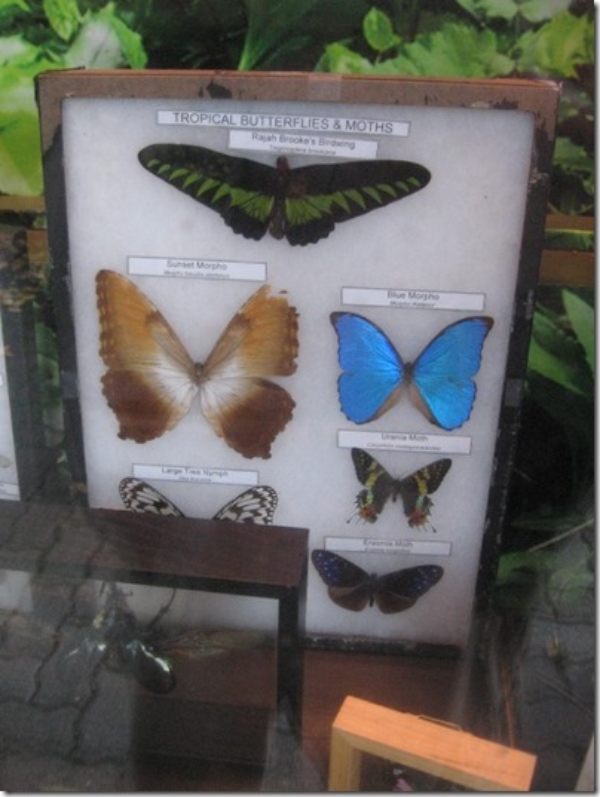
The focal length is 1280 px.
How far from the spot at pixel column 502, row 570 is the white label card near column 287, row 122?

Just about 34.5 cm.

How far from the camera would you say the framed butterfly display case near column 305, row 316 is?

81.2 cm or so.

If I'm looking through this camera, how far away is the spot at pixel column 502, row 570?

I'd say 88.8 cm.

